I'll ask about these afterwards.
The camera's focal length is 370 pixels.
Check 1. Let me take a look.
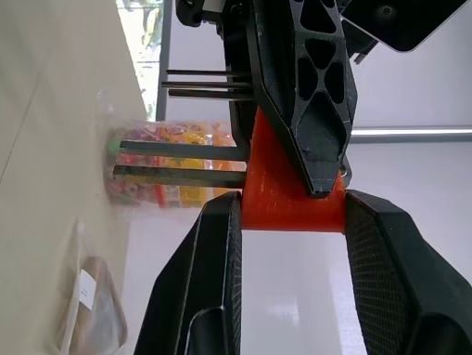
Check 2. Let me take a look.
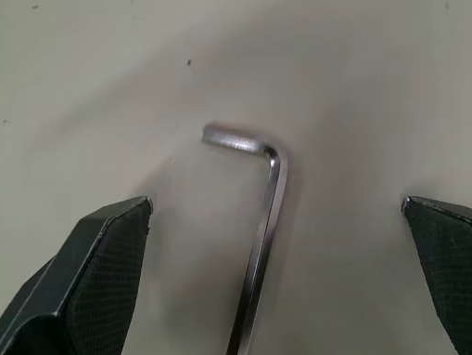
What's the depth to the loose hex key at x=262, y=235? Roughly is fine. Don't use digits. ten centimetres
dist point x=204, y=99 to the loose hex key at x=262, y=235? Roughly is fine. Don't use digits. four centimetres
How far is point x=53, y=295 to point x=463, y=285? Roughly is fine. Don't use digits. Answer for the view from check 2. eight centimetres
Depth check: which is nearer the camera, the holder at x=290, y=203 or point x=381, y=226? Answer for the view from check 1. point x=381, y=226
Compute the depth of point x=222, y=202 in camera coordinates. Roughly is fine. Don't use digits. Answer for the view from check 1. nine centimetres
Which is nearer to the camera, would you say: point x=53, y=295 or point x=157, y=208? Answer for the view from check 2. point x=53, y=295
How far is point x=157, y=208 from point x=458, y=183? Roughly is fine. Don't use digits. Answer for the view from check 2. eight centimetres
